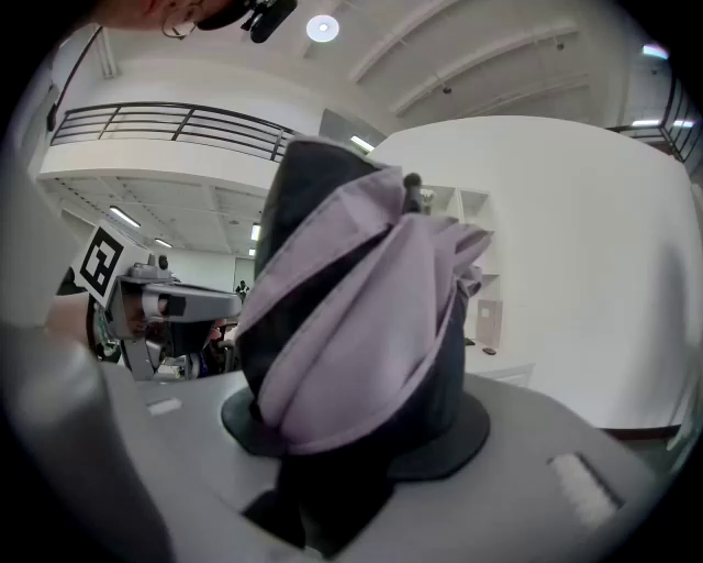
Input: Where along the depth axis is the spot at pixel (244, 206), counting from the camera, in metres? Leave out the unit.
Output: 2.64
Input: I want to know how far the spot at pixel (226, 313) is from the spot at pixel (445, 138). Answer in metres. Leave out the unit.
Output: 2.40
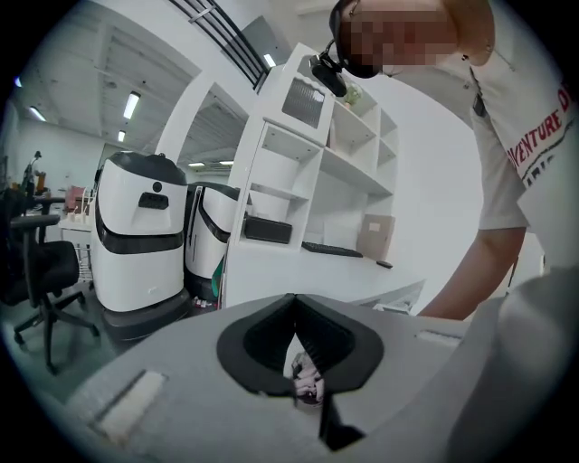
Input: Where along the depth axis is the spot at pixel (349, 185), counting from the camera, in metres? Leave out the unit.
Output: 1.11
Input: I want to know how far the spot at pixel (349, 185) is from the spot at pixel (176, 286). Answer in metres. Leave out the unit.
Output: 1.56
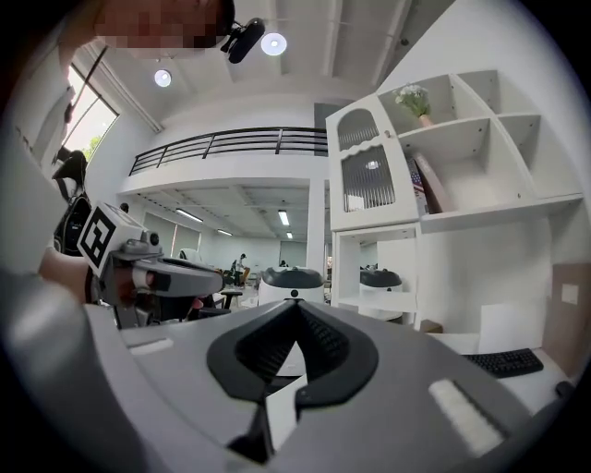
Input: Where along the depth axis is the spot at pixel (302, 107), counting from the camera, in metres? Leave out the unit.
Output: 2.61
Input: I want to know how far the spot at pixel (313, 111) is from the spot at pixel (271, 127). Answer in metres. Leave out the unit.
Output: 1.20
